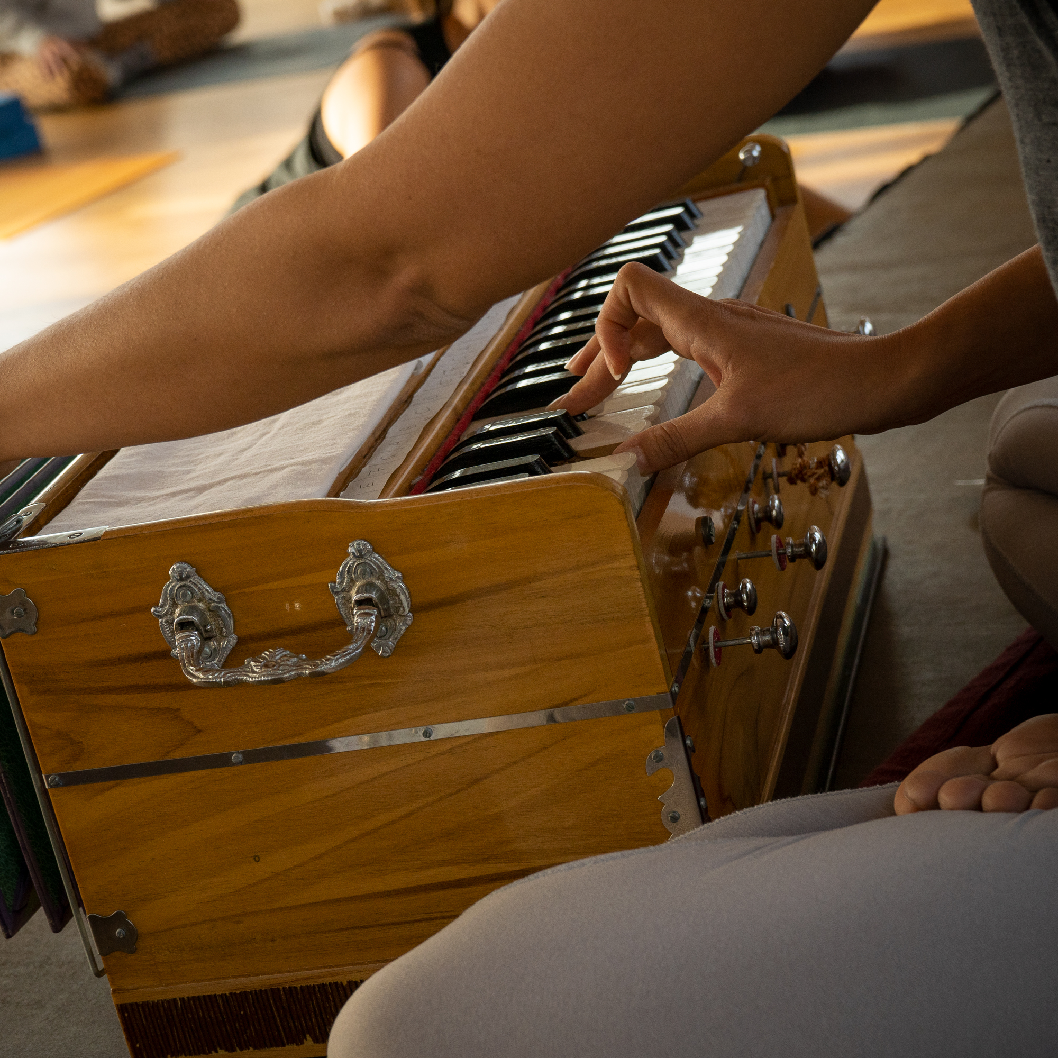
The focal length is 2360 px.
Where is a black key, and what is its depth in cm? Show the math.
Pixel: (508, 449)
Endpoints: (439, 465), (566, 441)
Apparent span = sqrt((566 - 439)^2 + (465 - 441)^2) = 129 px
True span ≈ 5.7 cm
Depth = focal length * true span / apparent span = 2360 * 5.7 / 129 = 104.3 cm
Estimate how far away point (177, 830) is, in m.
1.065
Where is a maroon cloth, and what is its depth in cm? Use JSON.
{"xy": [995, 704], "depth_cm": 127.9}
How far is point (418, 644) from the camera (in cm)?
100.9
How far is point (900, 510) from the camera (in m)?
1.639
